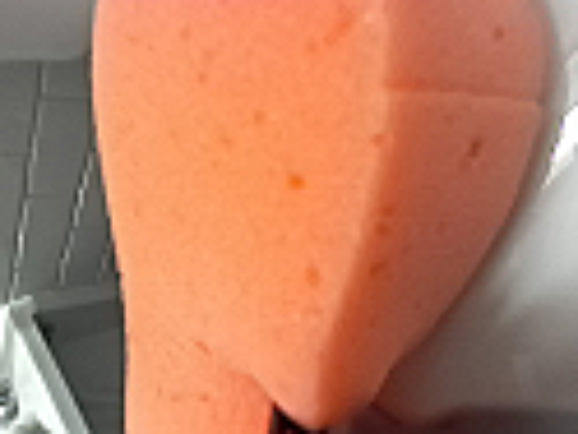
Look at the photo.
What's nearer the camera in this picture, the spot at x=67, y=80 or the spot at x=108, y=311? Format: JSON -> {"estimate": "spot at x=67, y=80"}
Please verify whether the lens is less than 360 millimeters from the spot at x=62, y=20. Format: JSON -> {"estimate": true}
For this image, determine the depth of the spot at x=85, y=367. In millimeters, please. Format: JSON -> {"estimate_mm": 786}
